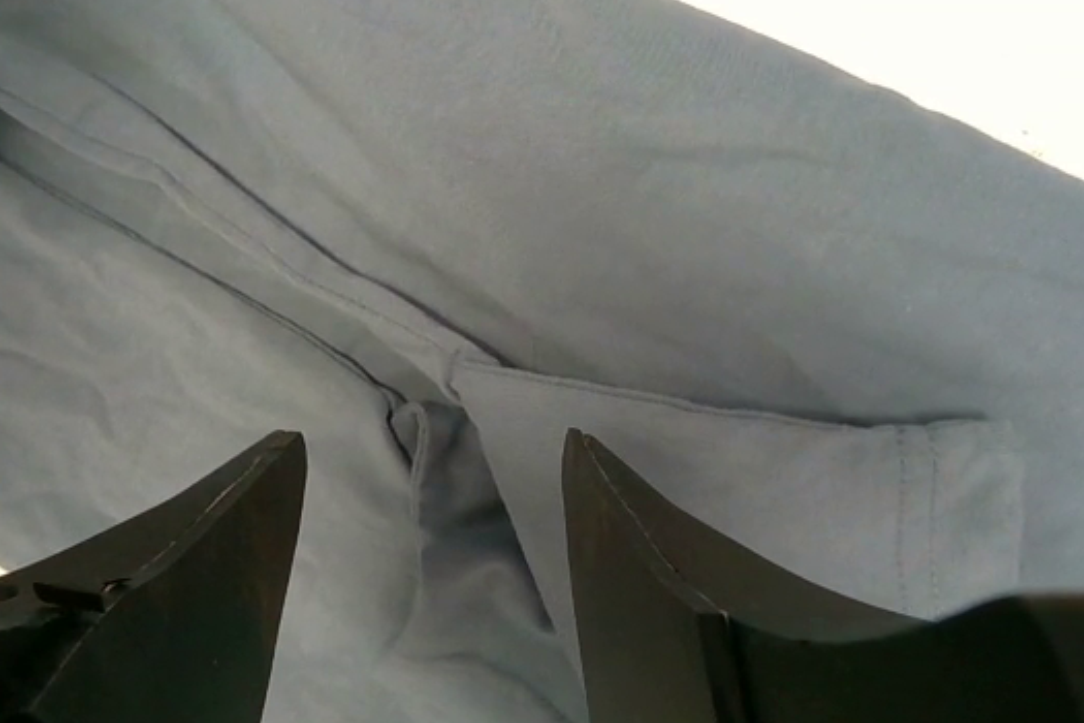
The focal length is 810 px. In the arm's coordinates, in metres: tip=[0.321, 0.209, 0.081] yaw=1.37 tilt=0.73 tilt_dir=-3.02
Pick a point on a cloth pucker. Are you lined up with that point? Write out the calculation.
Cloth pucker: pixel (457, 478)
Spot straight below the gripper: (495, 392)
Error right in the picture ≈ -0.012 m
Error up in the picture ≈ -0.027 m
Picture right, in the arm's axes = (cos(yaw), sin(yaw)) = (cos(1.37), sin(1.37)) = (0.199, 0.980)
Picture up, in the arm's axes = (-sin(yaw), cos(yaw)) = (-0.980, 0.199)
Move = error right × picture right + error up × picture up = -0.012 × (0.199, 0.980) + (-0.027) × (-0.980, 0.199) = (0.024, -0.017) m
New position = tip + move = (0.321, 0.209) + (0.024, -0.017) = (0.345, 0.192) m
Length of the move = √(0.024² + (-0.017)²) = 0.029 m
Lined up (within 0.02 m)? 0.029 ≥ 0.02, so no
